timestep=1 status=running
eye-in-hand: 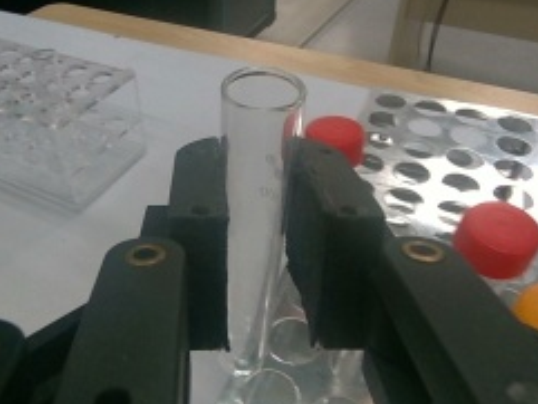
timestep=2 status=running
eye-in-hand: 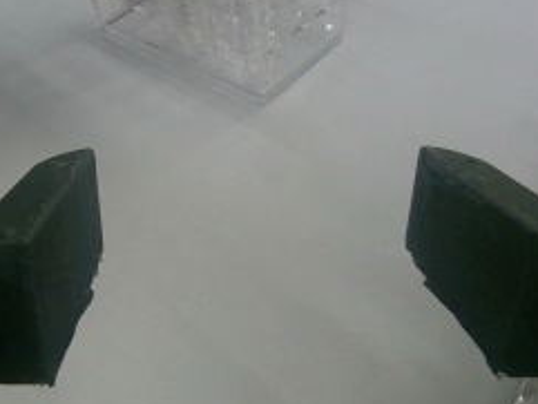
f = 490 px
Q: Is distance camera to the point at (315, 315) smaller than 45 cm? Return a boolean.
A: true
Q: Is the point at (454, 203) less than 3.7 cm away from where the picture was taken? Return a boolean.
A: false
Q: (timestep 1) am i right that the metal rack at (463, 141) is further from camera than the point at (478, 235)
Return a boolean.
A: true
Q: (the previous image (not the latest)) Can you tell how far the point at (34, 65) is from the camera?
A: about 33.9 cm
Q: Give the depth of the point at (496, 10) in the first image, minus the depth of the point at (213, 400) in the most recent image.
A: 123.5 cm
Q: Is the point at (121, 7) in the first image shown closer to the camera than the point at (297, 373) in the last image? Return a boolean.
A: false
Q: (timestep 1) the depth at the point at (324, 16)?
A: about 244.4 cm
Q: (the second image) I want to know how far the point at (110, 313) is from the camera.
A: about 20.0 cm
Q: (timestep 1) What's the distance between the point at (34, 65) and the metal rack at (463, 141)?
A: about 29.3 cm
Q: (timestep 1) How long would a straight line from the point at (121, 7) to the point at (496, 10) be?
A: about 106.9 cm
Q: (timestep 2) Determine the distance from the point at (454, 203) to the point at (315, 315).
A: about 11.6 cm
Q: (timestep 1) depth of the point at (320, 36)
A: about 224.7 cm
